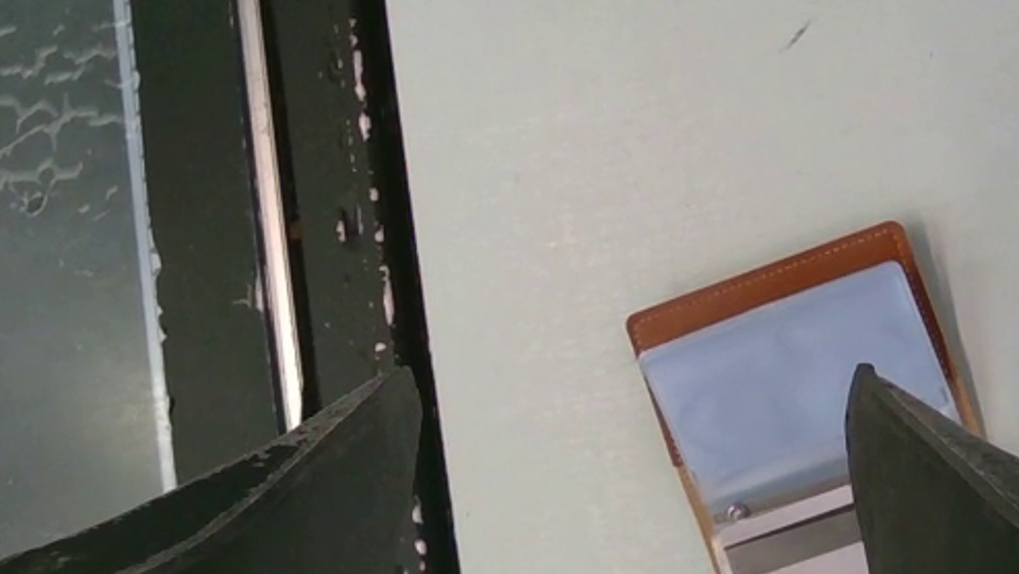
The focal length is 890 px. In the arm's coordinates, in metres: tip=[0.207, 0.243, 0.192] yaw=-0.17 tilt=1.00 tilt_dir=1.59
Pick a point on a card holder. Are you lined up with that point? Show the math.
Card holder: pixel (789, 395)
Where the gripper would land if it went straight down: (769, 378)
Gap right in the image: about 0.006 m
Gap up in the image: about -0.006 m
Image right, in the arm's axes = (cos(yaw), sin(yaw)) = (cos(-0.17), sin(-0.17)) = (0.986, -0.169)
Image up, in the arm's axes = (-sin(yaw), cos(yaw)) = (0.169, 0.986)
Move = gap right * image right + gap up * image up = 0.006 * (0.986, -0.169) + (-0.006) * (0.169, 0.986) = (0.005, -0.007) m
New position = tip + move = (0.207, 0.243) + (0.005, -0.007) = (0.212, 0.236) m
Length of the move = sqrt(0.005^2 + (-0.007)^2) = 0.009 m
Lined up (within 0.02 m)? 0.009 < 0.02, so yes
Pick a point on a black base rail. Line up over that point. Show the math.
Black base rail: pixel (273, 209)
Where the gripper would land if it went straight down: (769, 378)
Gap right in the image: about -0.219 m
Gap up in the image: about 0.072 m
Image right, in the arm's axes = (cos(yaw), sin(yaw)) = (cos(-0.17), sin(-0.17)) = (0.986, -0.169)
Image up, in the arm's axes = (-sin(yaw), cos(yaw)) = (0.169, 0.986)
Move = gap right * image right + gap up * image up = -0.219 * (0.986, -0.169) + 0.072 * (0.169, 0.986) = (-0.204, 0.108) m
New position = tip + move = (0.207, 0.243) + (-0.204, 0.108) = (0.003, 0.351) m
Length of the move = sqrt((-0.204)^2 + 0.108^2) = 0.231 m
Lined up already (within 0.02 m)? 0.231 >= 0.02, so no
